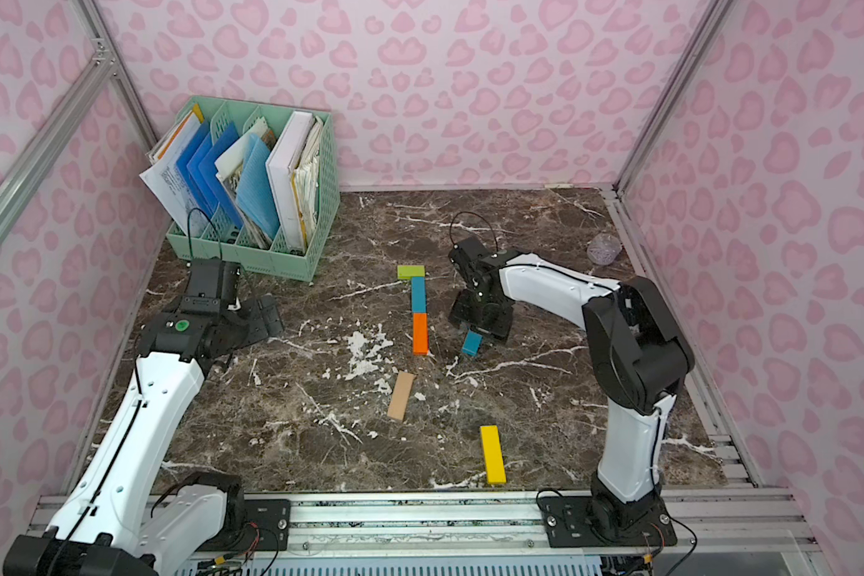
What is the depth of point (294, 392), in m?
0.895
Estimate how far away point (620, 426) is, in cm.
58.7
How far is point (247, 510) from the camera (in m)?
0.761
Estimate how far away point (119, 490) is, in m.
0.414
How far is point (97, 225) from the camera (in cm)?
95.2
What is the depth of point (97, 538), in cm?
38.7
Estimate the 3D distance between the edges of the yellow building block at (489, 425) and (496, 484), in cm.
9.3
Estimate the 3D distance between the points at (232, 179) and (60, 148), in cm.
28.7
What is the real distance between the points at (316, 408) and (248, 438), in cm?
12.8
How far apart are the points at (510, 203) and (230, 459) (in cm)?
85.6
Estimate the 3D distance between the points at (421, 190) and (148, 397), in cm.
88.1
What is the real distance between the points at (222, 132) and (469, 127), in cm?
57.7
